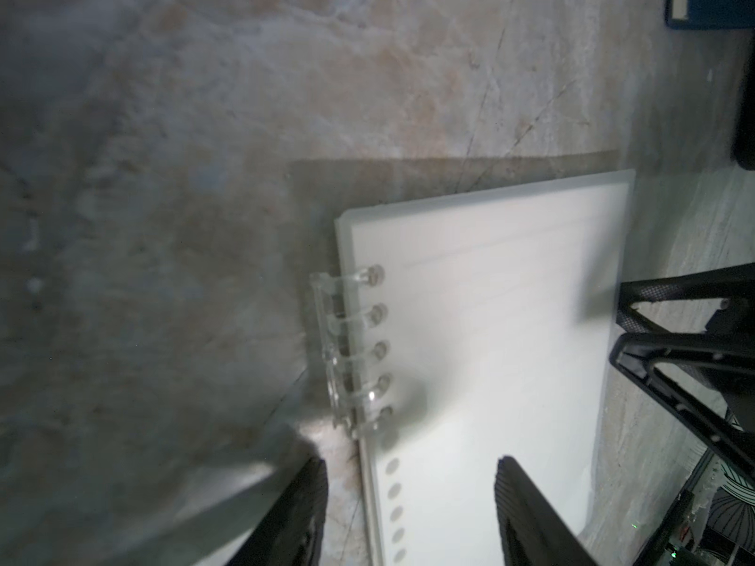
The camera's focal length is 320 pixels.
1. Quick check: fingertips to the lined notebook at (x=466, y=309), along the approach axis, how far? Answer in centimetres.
3.4
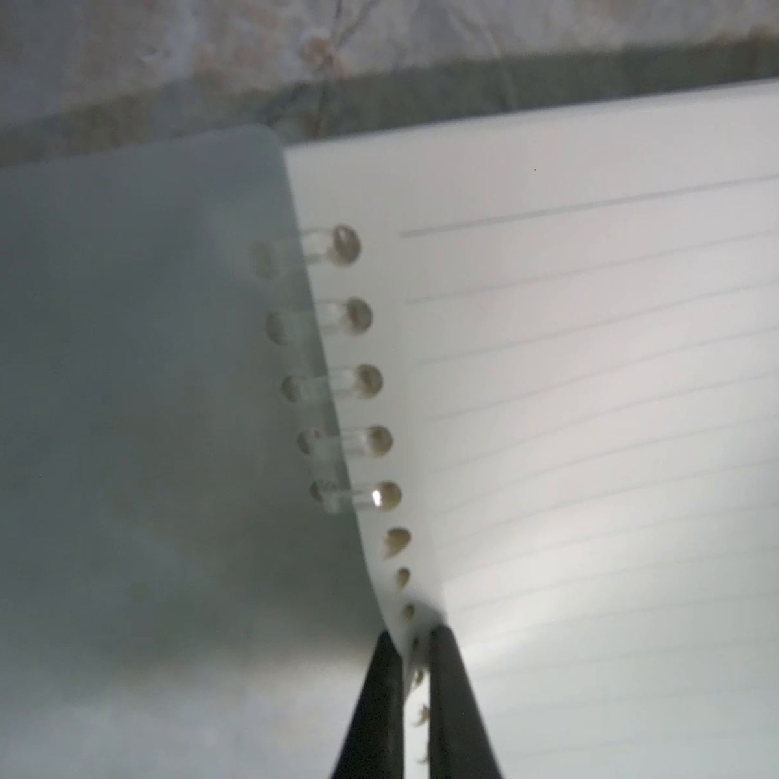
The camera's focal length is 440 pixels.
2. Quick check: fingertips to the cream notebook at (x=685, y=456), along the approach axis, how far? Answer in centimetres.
1.2
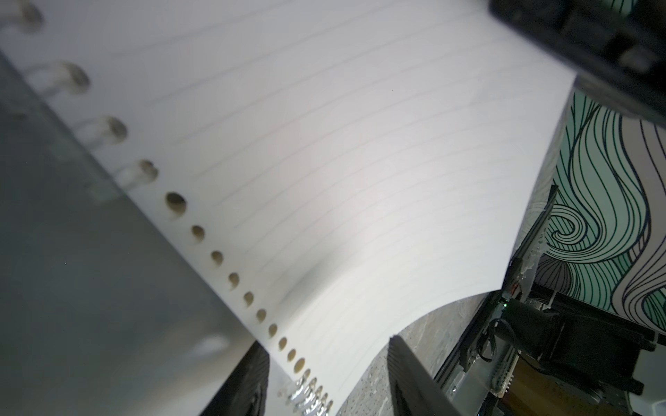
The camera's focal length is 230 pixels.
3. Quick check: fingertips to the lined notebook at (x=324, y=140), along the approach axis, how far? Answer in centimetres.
2.5
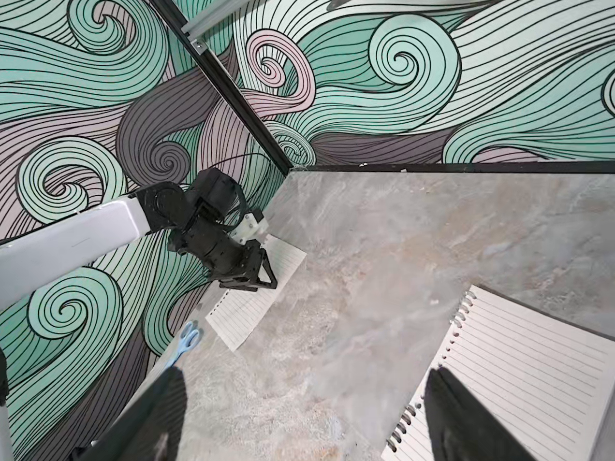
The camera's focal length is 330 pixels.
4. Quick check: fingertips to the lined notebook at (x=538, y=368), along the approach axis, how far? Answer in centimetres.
16.3
